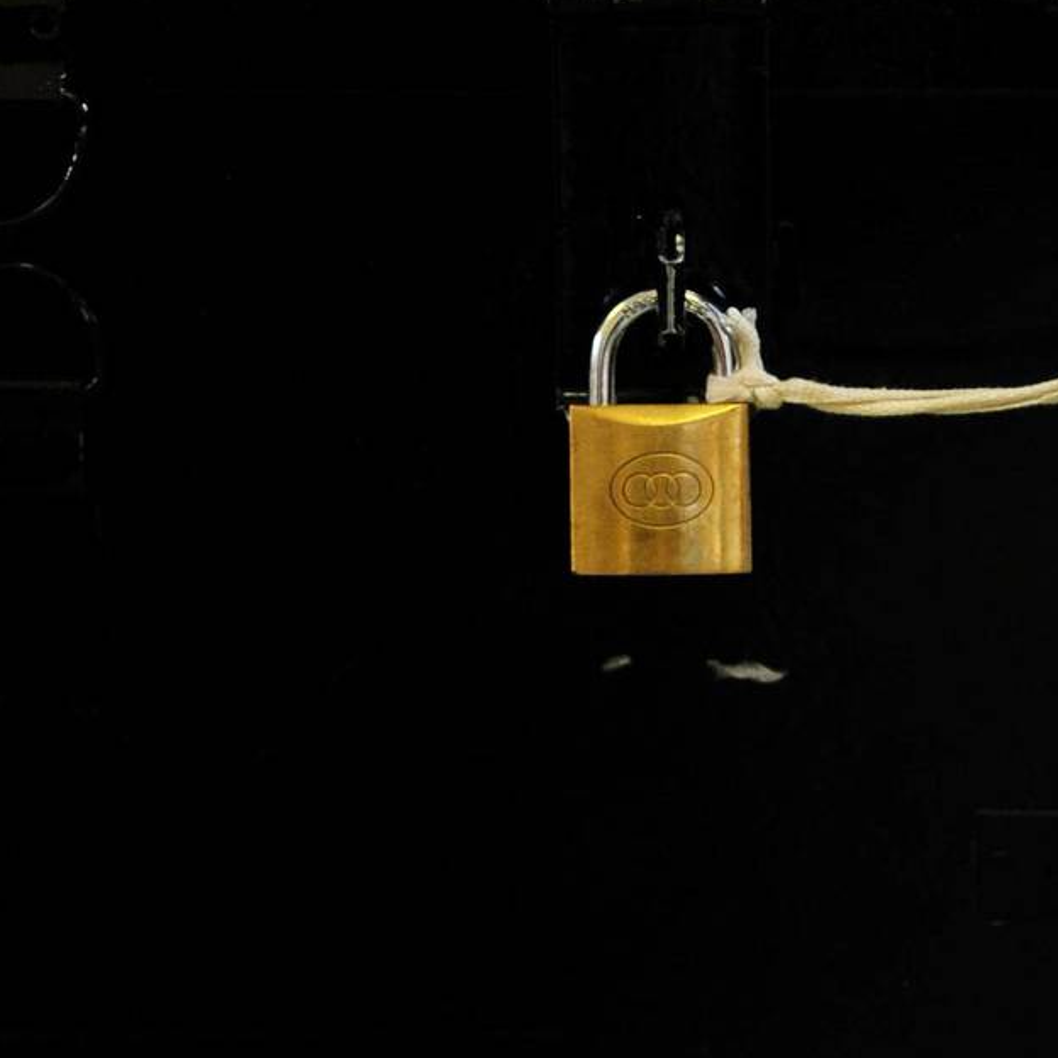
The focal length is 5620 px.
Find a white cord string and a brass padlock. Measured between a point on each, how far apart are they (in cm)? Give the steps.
White cord string: pixel (994, 395), depth ≈ 102.8 cm
Brass padlock: pixel (660, 470), depth ≈ 102.3 cm
Offset in the image plane ≈ 6.2 cm
Depth offset = 102.8 - 102.3 = 0.5 cm
Straight-line distance = sqrt(offset in the image plane^2 + depth offset^2) = sqrt(6.2^2 + 0.5^2) = 6.2 cm
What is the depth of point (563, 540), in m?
1.05
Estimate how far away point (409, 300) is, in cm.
103.9
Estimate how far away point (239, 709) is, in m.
1.06
